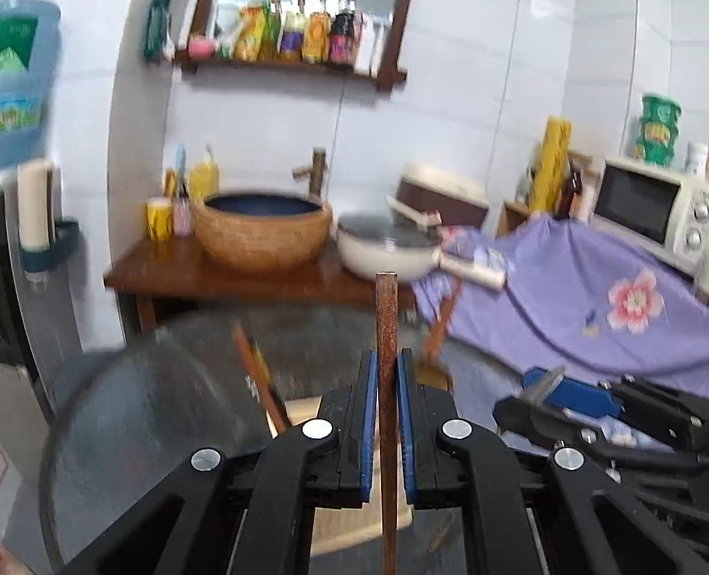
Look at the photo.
How far are the surface at <130, 113> and the surface at <537, 486> from each other? Reply in plain English.
Answer: Somewhere around 105.9 centimeters.
For this image, is the surface at <332, 485> less than 3 centimeters away from the camera?
Answer: No.
The single dark wooden chopstick: less than 20 centimeters from camera?
Answer: Yes.
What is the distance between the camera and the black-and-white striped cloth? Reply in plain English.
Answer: I don't see the black-and-white striped cloth anywhere in the frame.
